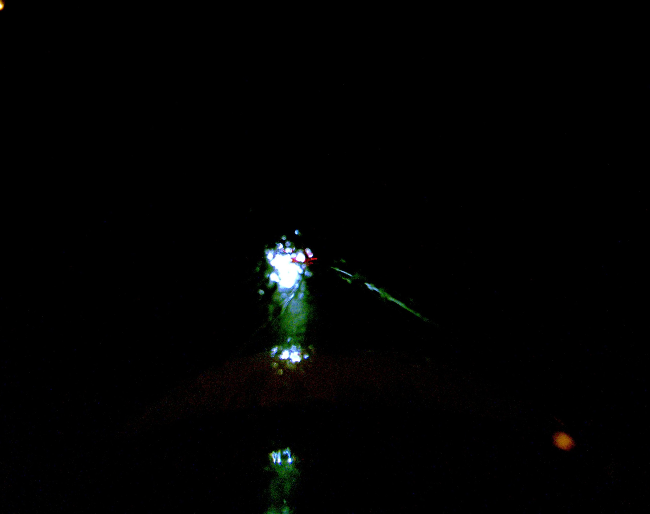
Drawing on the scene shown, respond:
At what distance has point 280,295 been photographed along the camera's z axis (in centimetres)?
1021

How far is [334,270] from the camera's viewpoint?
27938 millimetres

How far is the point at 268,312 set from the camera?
6880mm

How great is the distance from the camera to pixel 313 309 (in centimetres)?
750

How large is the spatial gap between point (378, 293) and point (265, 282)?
782 cm

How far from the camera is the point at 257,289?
12.1m

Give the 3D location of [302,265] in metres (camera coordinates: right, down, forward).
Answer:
(-5.61, 1.96, 49.71)

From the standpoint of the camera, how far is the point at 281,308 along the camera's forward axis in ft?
25.3

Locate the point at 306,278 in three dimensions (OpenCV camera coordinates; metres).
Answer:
(-1.71, 1.69, 17.83)

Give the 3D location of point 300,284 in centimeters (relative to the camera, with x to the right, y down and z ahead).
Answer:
(-169, 166, 1398)

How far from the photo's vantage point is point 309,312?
23.5 ft

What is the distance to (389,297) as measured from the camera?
8989 mm

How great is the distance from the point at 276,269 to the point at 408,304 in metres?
27.1

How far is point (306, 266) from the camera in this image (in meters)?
49.7
